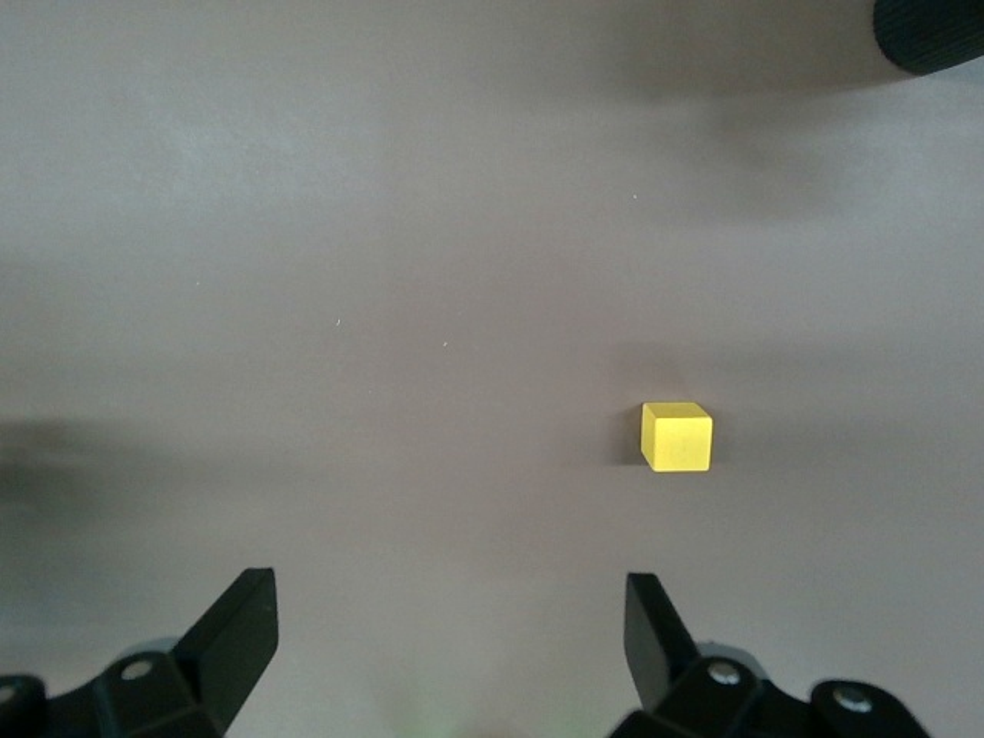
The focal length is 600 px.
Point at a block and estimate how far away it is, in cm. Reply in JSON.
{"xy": [677, 437], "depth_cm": 51.4}
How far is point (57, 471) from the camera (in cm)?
58.5
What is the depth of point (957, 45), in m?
0.409
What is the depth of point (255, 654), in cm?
14.0
